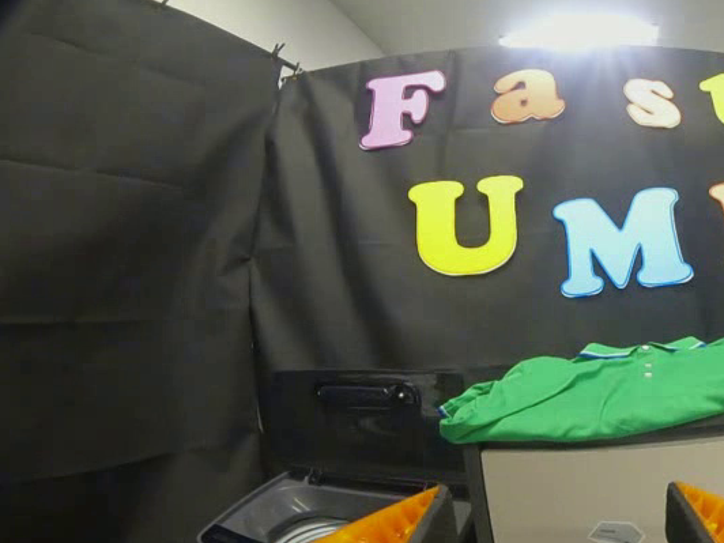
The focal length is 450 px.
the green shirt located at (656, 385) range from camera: 0.324 m
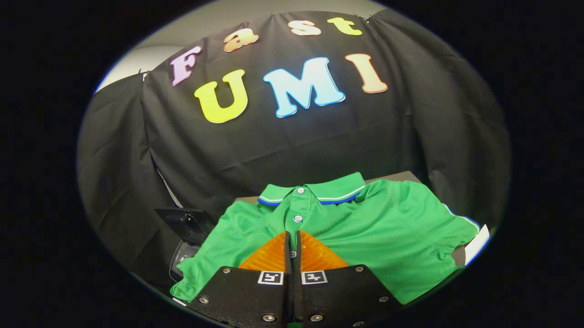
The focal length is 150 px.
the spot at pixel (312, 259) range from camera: 0.088 m
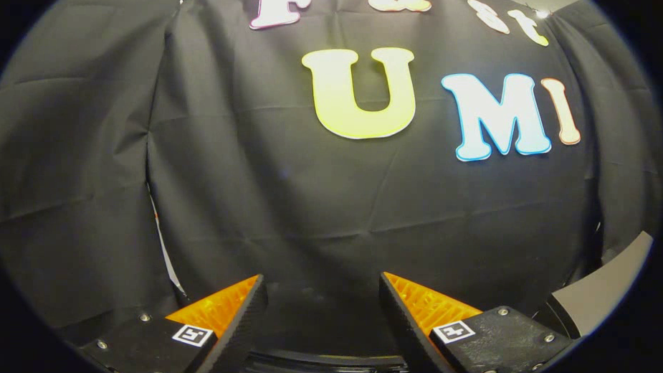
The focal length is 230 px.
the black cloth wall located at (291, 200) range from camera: 0.587 m
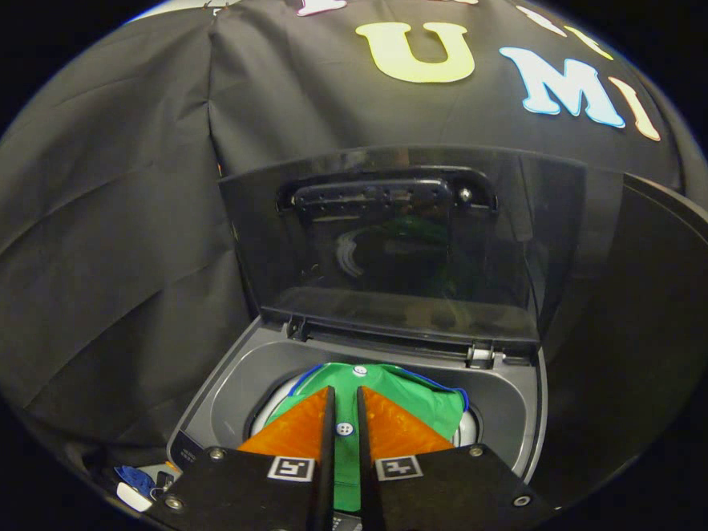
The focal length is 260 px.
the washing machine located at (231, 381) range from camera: 0.270 m
